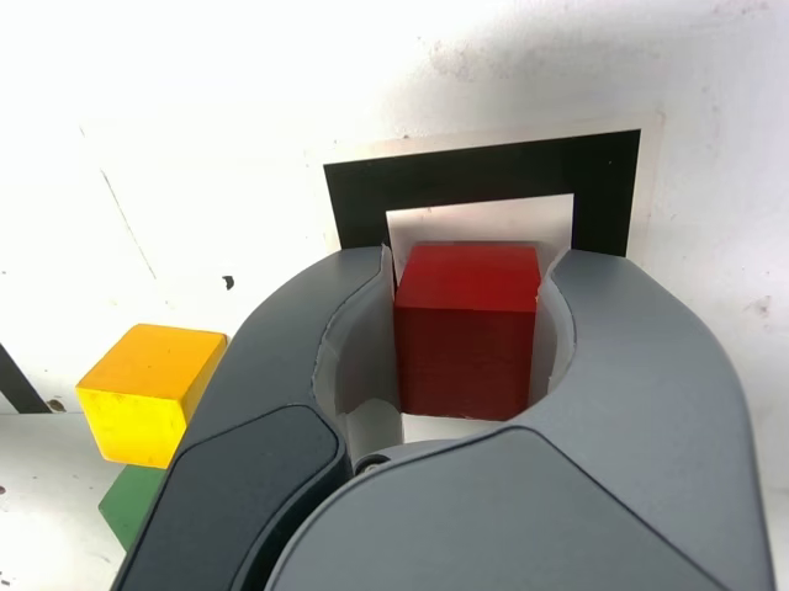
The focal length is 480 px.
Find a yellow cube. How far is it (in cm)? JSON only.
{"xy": [141, 393], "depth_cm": 17.1}
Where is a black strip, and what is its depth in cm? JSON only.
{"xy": [20, 393], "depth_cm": 23.7}
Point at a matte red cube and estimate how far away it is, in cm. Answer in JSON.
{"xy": [481, 276], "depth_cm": 13.4}
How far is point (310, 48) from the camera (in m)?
0.140
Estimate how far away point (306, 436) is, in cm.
7.1
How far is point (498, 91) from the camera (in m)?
0.140
